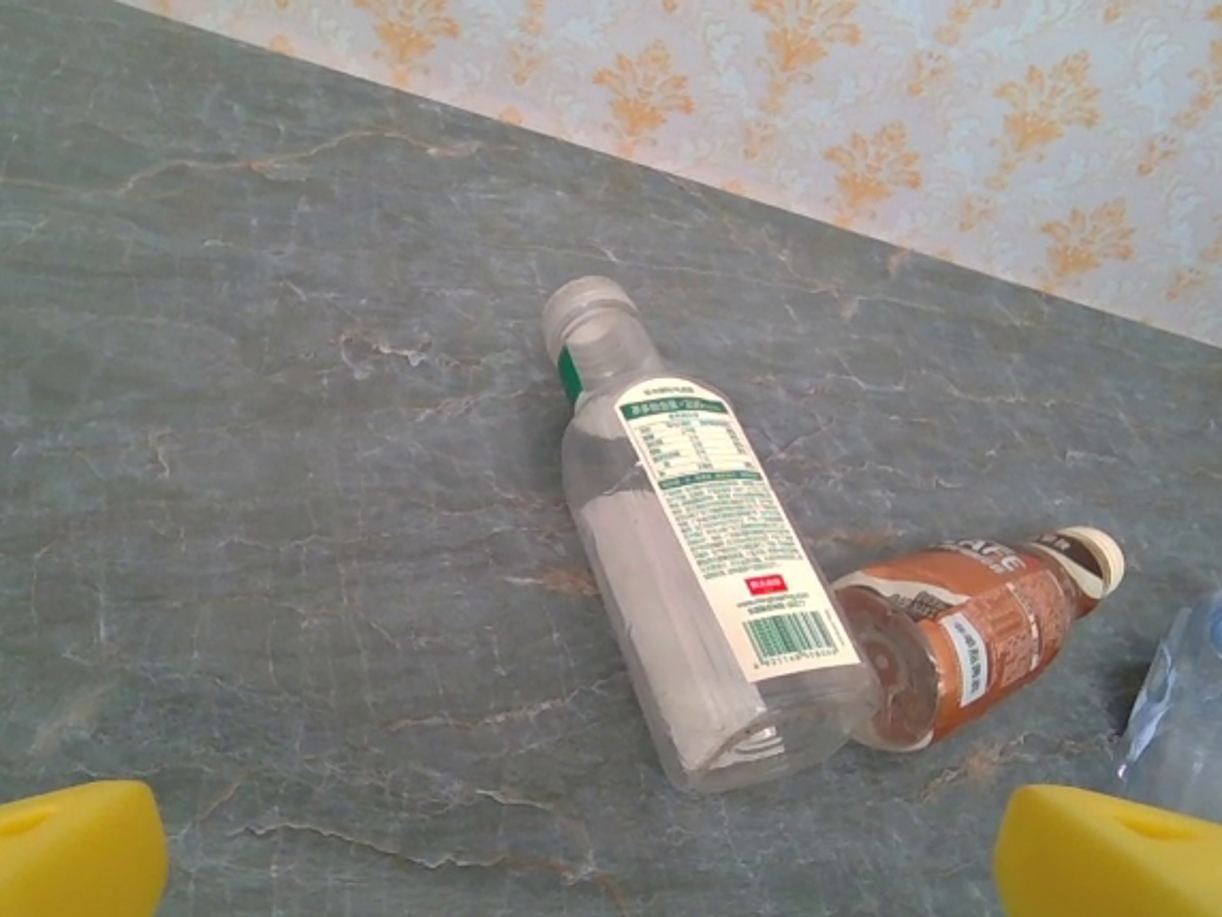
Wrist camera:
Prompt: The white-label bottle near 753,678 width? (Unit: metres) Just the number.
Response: 0.07

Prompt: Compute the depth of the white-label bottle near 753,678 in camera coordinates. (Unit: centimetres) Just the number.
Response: 22

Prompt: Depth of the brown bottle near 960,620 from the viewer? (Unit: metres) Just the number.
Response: 0.26

